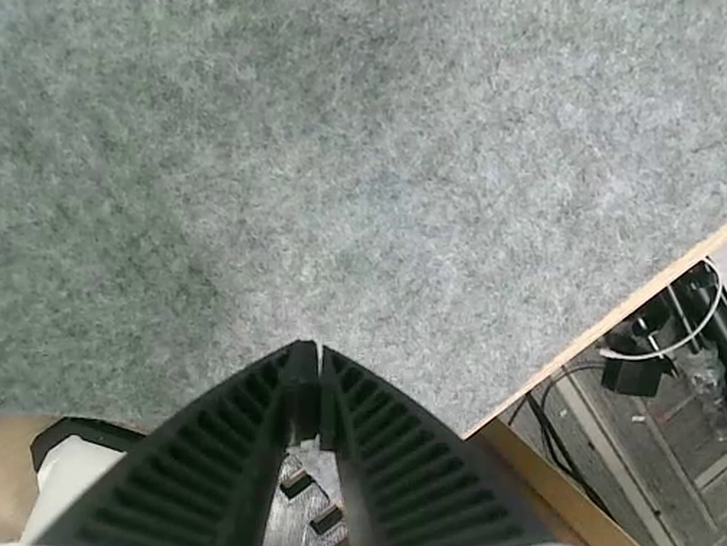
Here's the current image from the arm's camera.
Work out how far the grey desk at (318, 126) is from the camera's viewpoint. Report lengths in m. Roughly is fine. 0.20 m
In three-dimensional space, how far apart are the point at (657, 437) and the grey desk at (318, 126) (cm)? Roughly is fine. 104 cm
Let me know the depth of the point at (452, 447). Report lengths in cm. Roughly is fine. 10 cm
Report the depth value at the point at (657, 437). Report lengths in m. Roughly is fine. 1.06 m
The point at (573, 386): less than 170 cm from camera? yes
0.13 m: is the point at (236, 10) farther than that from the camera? yes
